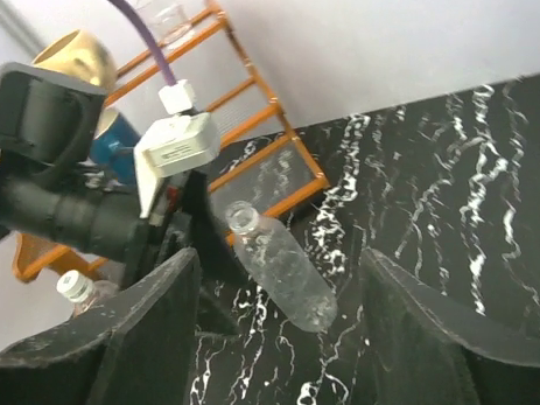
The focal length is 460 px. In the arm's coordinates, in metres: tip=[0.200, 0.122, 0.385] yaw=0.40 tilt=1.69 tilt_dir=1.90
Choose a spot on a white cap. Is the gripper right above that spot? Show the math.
White cap: at (72, 284)
Going straight down, the gripper lands: below the image
Error right in the image: about -0.356 m
Error up in the image: about 0.227 m
Image right, in the arm's axes = (cos(yaw), sin(yaw)) = (cos(0.40), sin(0.40)) = (0.921, 0.389)
Image up, in the arm's axes = (-sin(yaw), cos(yaw)) = (-0.389, 0.921)
Move = error right * image right + error up * image up = -0.356 * (0.921, 0.389) + 0.227 * (-0.389, 0.921) = (-0.416, 0.071) m
Target = tip + move = (0.200, 0.122) + (-0.416, 0.071) = (-0.216, 0.193) m
Distance to move = sqrt((-0.416)^2 + 0.071^2) = 0.422 m
Lined up (within 0.02 m)? 0.422 >= 0.02, so no
